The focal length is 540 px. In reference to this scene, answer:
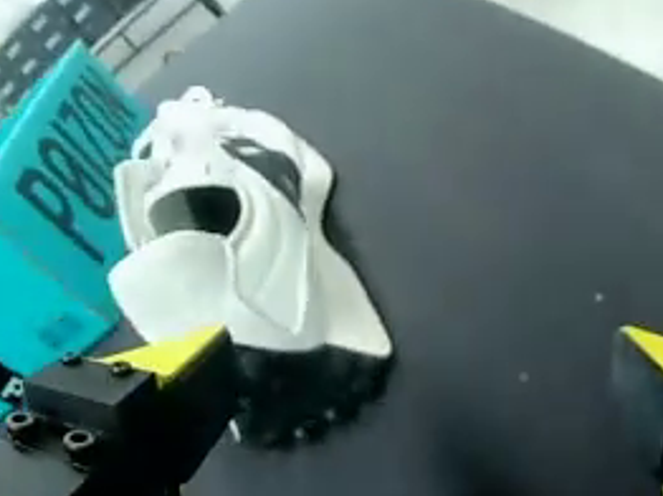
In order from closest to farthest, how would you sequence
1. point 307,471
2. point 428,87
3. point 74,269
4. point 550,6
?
point 307,471 < point 428,87 < point 74,269 < point 550,6

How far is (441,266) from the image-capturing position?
0.857 feet

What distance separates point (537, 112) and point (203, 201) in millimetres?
191

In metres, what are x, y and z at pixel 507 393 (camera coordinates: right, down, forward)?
(0.067, 0.061, 0.202)

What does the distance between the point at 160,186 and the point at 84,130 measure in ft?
1.090

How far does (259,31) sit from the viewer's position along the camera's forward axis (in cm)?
70.4

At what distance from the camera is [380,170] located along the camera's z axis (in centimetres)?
33.9

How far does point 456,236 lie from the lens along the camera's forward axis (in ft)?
0.874

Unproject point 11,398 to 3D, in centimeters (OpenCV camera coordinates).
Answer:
(-31.7, 16.2, 44.5)

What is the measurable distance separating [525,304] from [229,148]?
0.587 feet

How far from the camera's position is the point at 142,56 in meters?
3.024

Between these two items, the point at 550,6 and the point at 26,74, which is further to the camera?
the point at 26,74

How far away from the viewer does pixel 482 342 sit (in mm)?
223

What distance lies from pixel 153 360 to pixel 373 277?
7.85 inches

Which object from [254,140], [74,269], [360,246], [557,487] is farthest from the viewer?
[74,269]

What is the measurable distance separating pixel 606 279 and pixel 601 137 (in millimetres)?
85

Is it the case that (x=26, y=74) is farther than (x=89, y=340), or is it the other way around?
(x=26, y=74)

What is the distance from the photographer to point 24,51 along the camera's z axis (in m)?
2.467

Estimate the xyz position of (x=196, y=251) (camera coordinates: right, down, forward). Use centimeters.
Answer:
(-5.2, 0.3, 20.3)

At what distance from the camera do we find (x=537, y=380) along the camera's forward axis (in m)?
0.196

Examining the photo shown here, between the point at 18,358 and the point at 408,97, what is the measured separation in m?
0.405

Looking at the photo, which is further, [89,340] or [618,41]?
[618,41]

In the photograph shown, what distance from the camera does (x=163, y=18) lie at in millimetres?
2908
